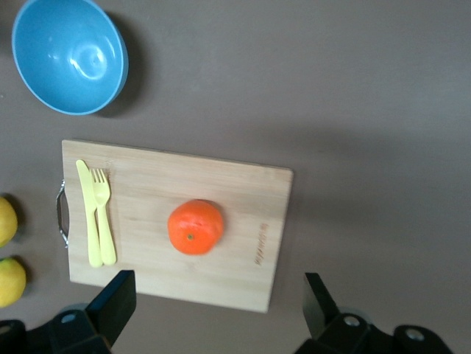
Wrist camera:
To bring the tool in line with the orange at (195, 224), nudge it left.
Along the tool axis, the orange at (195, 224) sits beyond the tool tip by 20.4 cm.
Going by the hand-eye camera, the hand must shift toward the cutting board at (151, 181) up.
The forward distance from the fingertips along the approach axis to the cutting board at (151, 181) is 25.2 cm.
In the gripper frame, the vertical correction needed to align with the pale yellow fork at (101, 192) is 2.2 cm up.
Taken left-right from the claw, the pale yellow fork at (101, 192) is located 19.0 cm left.
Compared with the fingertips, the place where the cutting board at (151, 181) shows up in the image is higher.
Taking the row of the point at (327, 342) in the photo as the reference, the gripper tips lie above it.
